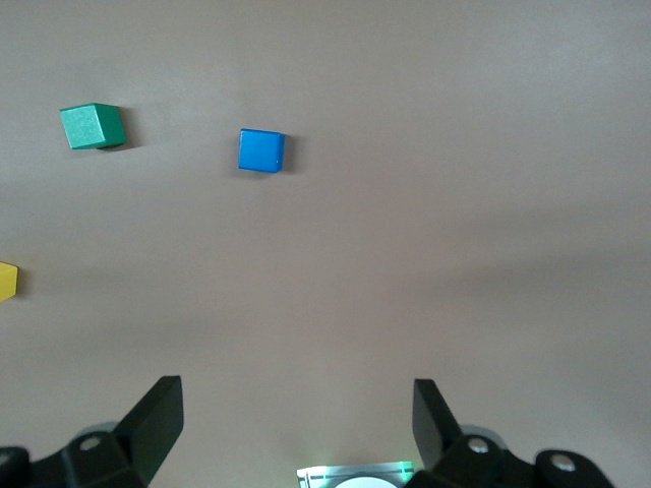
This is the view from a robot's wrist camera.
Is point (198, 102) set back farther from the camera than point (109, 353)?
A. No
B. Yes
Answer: A
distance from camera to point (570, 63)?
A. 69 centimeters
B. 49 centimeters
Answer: B
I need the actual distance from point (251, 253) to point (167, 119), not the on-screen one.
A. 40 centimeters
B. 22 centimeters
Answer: B
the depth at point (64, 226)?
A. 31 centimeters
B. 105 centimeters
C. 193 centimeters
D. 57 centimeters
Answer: D
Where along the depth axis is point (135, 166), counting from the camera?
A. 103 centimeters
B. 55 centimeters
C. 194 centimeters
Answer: B
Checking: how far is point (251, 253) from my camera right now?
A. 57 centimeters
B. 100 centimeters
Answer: A
